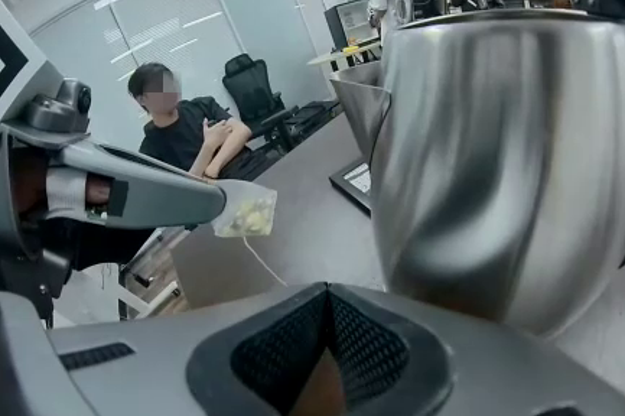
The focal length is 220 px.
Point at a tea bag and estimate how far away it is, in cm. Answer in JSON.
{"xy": [244, 208], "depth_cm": 15.6}
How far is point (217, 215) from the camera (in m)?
0.142
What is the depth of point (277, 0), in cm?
245.8
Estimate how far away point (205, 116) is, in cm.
108.8
